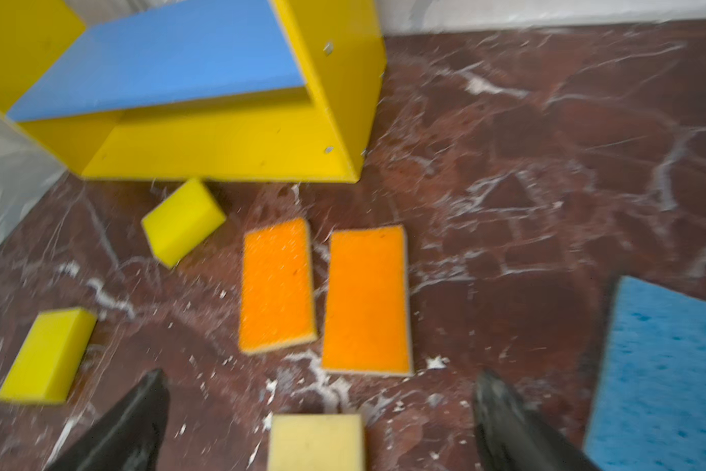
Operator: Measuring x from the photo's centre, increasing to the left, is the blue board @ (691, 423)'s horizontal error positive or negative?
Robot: Negative.
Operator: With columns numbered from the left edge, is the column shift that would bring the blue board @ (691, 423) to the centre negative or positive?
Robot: Negative.
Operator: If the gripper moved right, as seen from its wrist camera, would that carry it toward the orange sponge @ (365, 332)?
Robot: Yes.
